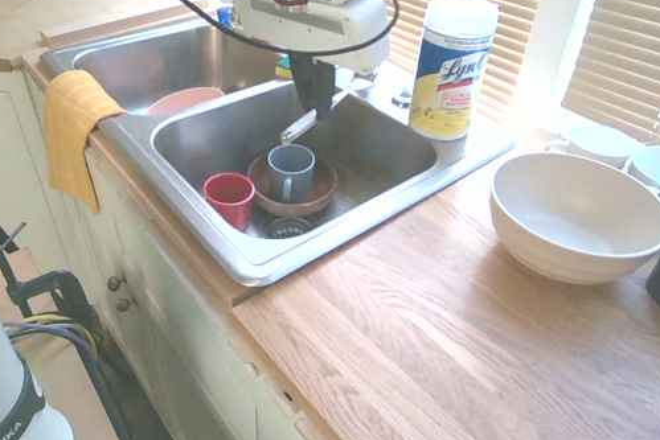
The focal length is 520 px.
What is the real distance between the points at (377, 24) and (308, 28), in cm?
8.1
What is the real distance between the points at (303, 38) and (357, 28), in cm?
9.0
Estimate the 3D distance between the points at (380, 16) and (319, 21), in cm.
6.7
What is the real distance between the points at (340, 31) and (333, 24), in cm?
1.1
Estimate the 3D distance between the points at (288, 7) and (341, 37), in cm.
7.7
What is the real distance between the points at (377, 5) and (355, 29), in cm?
3.1
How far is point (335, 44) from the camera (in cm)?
53.2
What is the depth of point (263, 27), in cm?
60.6
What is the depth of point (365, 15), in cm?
48.5
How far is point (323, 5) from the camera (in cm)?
49.9
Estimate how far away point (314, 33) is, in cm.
54.7
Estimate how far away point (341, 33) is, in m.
0.516
